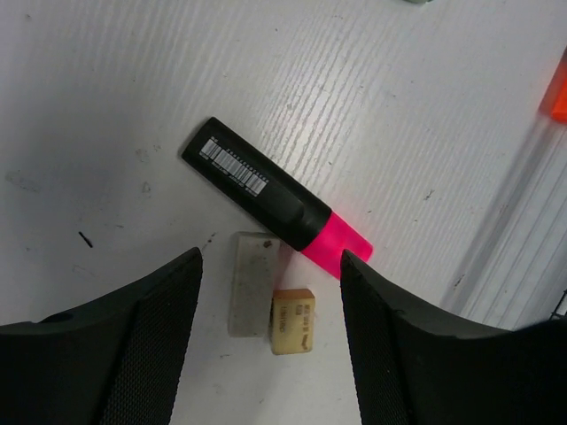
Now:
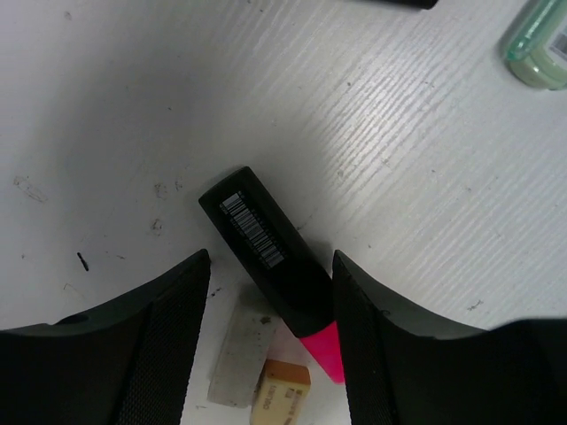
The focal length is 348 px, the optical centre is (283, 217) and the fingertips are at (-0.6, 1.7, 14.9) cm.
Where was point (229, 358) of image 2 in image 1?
[241, 288]
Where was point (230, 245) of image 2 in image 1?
[217, 185]
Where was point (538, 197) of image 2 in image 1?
[448, 90]
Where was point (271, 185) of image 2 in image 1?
[237, 130]
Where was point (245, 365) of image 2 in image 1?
[257, 291]
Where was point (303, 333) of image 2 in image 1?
[302, 245]
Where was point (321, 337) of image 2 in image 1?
[320, 241]
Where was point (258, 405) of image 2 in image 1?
[275, 329]
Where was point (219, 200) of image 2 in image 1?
[197, 149]
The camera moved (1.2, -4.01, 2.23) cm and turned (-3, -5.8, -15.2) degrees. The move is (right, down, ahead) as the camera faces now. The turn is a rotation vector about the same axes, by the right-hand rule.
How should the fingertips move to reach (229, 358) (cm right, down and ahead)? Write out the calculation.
Match in image 1: (241, 288)
Lens distortion: small
Without the rotation = (241, 288) rotated by (3, 5.8, 15.2) degrees = (262, 260)
Shift in y = 260 - 358 = -98 px
Pixels from centre = 260 - 217 = 43 px
Depth = (focal length * move down - pixels from centre * move ahead) / shift = (348 * (-4.01) - 43 * 2.23) / (-98) = (-1395.48 - 95.89) / (-98) = -1491.37 / (-98) = 15.2 cm
Right of the camera = (x - centre x) * depth / focal length = (229 - 283) * 15.2 / 348 = -2.4 cm
Down from the camera = (y - centre y) * depth / focal length = (358 - 217) * 15.2 / 348 = 6.2 cm
From the fingertips = (right, down, depth) - fingertips = (-2.4, 6.2, 15.2) - (-0.6, 1.7, 14.9) = (-1.8, 4.5, 0.3) cm
Would the fingertips close on that exact spot? no
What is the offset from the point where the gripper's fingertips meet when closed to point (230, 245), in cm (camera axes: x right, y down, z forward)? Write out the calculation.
Match in image 1: (217, 185)
Lens distortion: small
Without the rotation = (217, 185) rotated by (3, 5.8, 15.2) degrees = (265, 156)
Shift in y = 156 - 245 = -89 px
Pixels from centre = 156 - 217 = -61 px
Depth = (focal length * move down - pixels from centre * move ahead) / shift = (348 * (-4.01) - (-61) * 2.23) / (-89) = (-1395.48 - (-136.03)) / (-89) = -1259.45 / (-89) = 14.2 cm
Right of the camera = (x - centre x) * depth / focal length = (230 - 283) * 14.2 / 348 = -2.2 cm
Down from the camera = (y - centre y) * depth / focal length = (245 - 217) * 14.2 / 348 = 1.1 cm
From the fingertips = (right, down, depth) - fingertips = (-2.2, 1.1, 14.2) - (-0.6, 1.7, 14.9) = (-1.6, -0.6, -0.7) cm
Would the fingertips close on that exact spot? yes
